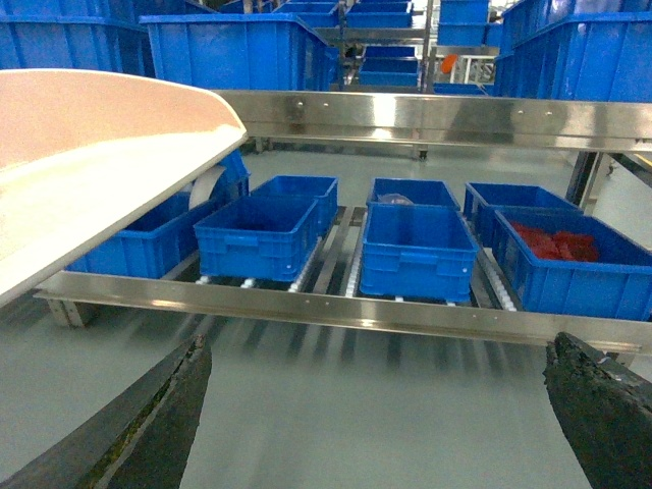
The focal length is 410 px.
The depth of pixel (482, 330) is 3.6 ft.
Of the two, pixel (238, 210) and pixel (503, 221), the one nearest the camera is pixel (503, 221).
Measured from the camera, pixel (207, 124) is 1.0 ft away.
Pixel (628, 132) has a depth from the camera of 2.5 ft.
